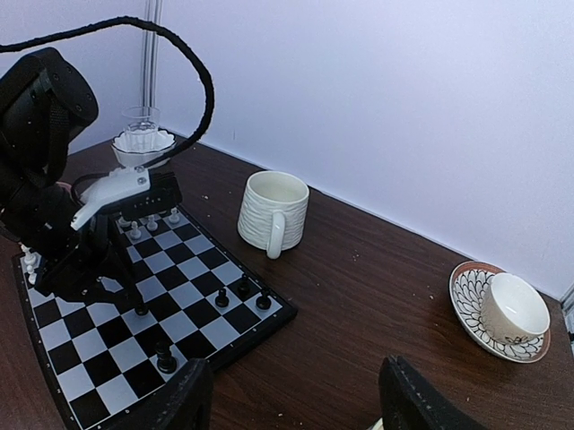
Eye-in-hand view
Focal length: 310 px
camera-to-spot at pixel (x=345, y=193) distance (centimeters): 63.3
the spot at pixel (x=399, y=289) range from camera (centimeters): 42.7
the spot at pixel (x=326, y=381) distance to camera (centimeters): 28.8
